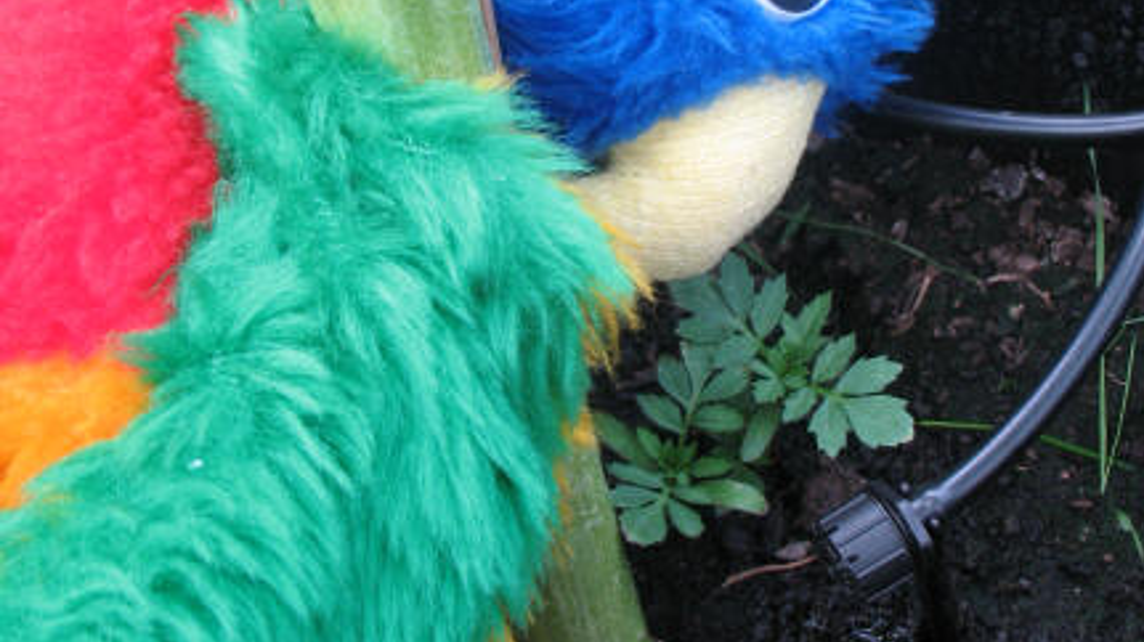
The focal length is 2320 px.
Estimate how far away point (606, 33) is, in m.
0.319
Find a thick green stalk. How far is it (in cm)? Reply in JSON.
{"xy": [587, 611], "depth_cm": 35.8}
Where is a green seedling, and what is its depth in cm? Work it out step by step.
Position in the image: (741, 401)
Opposite edges: (614, 494), (853, 335)
Span in the image = sqrt((853 - 614)^2 + (494 - 335)^2) = 287 px
Actual span: about 5.0 cm
Depth = focal length * actual span / span in the image = 2320 * 5.0 / 287 = 40.4 cm
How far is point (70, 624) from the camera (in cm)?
27.4
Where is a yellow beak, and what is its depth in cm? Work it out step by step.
Position in the image: (704, 173)
Opposite edges: (622, 234), (821, 91)
Span in the image = sqrt((821 - 622)^2 + (234 - 91)^2) = 245 px
Actual span: about 3.5 cm
Depth = focal length * actual span / span in the image = 2320 * 3.5 / 245 = 33.1 cm
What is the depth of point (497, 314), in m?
0.297
